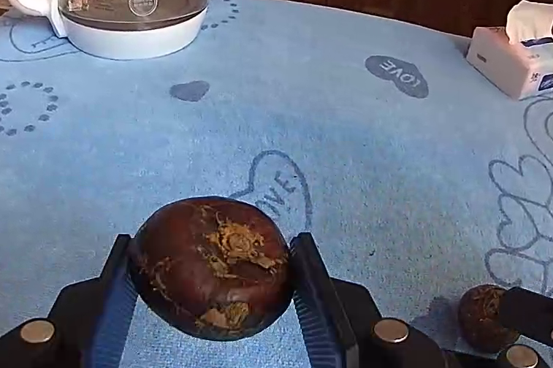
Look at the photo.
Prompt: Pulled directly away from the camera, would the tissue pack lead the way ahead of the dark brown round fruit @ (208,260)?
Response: yes

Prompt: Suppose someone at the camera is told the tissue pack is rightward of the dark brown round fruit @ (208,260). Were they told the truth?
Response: yes

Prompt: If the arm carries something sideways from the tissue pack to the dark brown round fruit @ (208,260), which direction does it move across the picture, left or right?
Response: left

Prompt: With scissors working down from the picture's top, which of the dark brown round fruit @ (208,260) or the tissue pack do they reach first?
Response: the tissue pack

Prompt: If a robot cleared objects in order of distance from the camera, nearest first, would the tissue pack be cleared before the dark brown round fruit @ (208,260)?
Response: no

